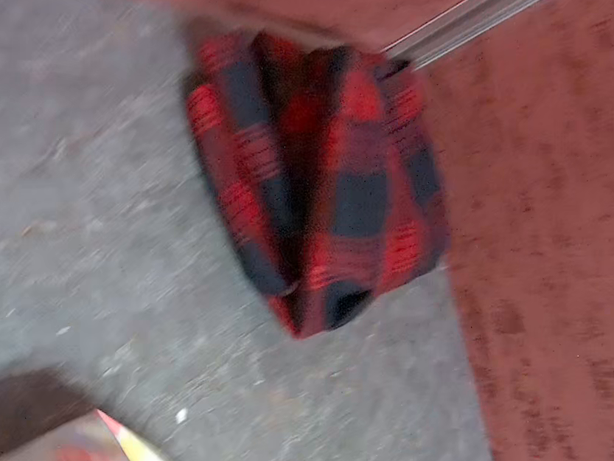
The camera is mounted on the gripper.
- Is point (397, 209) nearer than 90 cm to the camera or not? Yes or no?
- Yes.
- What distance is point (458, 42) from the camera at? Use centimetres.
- 72.9 cm, roughly.
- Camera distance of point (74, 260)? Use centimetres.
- Around 27.3 cm.
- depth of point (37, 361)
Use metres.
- Somewhere near 0.236 m.
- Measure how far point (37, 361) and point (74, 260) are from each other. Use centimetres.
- The distance is about 6.2 cm.
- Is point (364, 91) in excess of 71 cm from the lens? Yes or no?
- No.
